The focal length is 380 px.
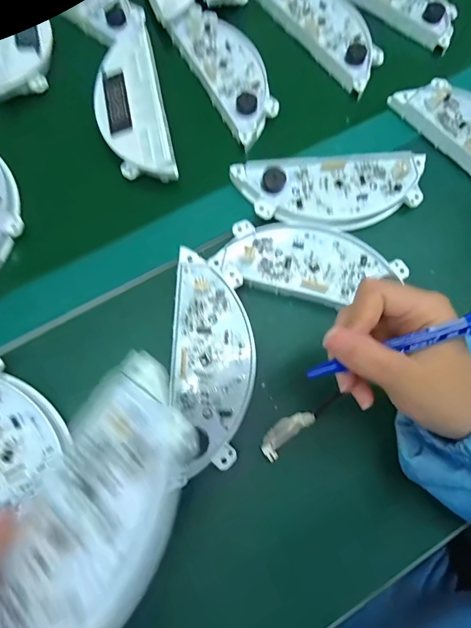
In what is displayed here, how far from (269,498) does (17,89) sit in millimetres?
466

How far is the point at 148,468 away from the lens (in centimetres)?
18.7

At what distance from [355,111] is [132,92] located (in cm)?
28.6

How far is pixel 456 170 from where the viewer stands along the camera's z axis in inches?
14.60

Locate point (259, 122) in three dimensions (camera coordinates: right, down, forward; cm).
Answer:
(2.4, -19.2, 37.9)

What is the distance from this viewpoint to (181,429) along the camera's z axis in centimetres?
19.5

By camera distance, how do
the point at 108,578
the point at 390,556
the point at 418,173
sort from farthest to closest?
1. the point at 418,173
2. the point at 390,556
3. the point at 108,578

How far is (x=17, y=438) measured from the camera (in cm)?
28.0

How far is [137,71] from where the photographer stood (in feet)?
1.25

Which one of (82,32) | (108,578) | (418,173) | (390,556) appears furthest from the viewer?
(82,32)

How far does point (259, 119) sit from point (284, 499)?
1.163 feet

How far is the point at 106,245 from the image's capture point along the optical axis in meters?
0.53

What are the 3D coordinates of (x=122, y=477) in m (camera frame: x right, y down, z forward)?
(-0.055, 0.080, 0.187)

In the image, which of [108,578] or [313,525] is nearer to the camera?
[108,578]

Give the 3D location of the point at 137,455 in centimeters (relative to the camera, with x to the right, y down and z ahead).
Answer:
(-4.9, 7.1, 19.0)

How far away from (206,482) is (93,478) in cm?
14.1

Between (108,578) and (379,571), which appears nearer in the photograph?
(108,578)

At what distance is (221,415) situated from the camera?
0.29 meters

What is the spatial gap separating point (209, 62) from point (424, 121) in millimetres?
229

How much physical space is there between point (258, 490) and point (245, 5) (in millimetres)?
518

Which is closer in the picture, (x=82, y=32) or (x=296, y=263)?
(x=296, y=263)

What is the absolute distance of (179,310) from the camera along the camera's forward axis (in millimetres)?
300

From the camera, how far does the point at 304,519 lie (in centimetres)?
31.7
